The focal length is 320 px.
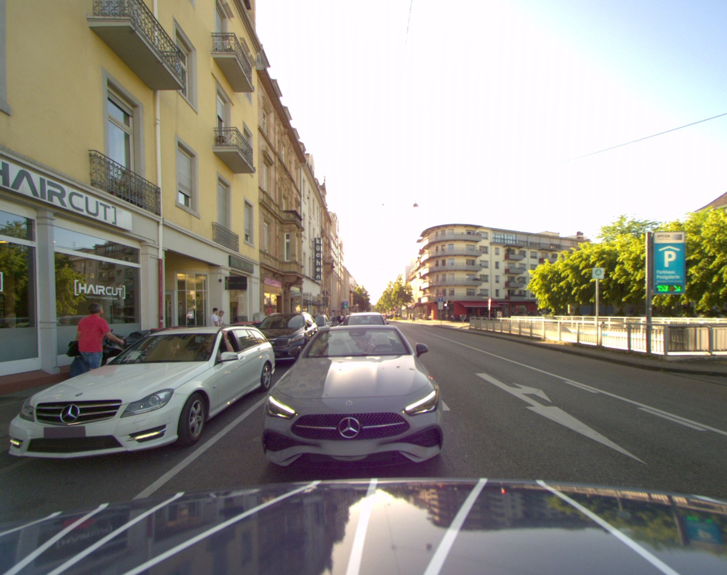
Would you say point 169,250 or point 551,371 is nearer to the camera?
point 551,371

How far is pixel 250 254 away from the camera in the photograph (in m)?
18.1

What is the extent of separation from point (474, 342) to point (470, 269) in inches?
1784

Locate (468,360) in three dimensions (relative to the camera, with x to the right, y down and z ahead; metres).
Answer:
(3.59, 2.51, 10.73)

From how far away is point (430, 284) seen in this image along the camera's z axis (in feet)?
206

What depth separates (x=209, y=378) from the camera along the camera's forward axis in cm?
454

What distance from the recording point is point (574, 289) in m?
28.8

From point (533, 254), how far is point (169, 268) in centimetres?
7140

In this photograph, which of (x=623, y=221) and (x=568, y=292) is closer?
(x=568, y=292)

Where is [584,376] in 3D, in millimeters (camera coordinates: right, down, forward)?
(5902, 2360, 8219)

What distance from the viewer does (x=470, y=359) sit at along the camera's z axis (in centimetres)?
1103

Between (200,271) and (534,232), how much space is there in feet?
227

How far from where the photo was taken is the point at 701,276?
1857cm

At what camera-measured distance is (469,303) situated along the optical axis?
59439 mm

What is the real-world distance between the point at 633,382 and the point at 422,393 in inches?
289

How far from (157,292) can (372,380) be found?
939 centimetres

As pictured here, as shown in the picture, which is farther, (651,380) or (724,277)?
(724,277)

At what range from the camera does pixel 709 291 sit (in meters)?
18.4

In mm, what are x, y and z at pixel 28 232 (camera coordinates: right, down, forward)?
(-6735, -1065, 6882)

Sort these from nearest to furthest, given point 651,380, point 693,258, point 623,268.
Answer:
point 651,380 → point 693,258 → point 623,268

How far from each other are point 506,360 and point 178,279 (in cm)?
1500

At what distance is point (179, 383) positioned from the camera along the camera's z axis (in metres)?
4.15

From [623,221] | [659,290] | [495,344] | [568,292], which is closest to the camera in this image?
[659,290]
